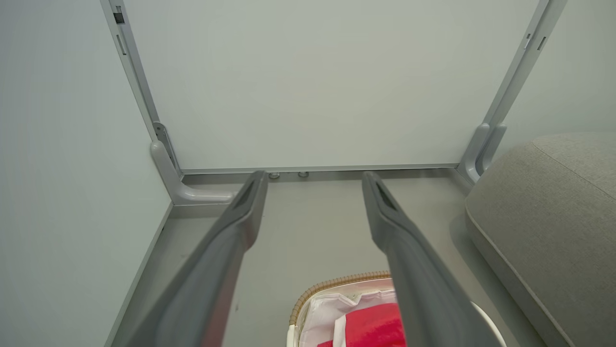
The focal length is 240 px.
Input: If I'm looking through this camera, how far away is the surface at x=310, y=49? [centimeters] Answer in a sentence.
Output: The surface at x=310, y=49 sits 55.6 cm from the camera.
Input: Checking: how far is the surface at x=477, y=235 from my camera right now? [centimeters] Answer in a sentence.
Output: In this image, the depth of the surface at x=477, y=235 is roughly 55.8 cm.
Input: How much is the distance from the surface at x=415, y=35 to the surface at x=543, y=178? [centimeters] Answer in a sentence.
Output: The vector from the surface at x=415, y=35 to the surface at x=543, y=178 has a length of 41.1 cm.
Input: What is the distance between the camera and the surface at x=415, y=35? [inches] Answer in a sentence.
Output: The range from the camera to the surface at x=415, y=35 is 22.2 in.
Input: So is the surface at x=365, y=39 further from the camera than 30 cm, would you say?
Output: Yes.
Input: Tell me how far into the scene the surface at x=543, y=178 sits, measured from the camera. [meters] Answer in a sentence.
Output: Measured from the camera, the surface at x=543, y=178 is 0.421 m away.
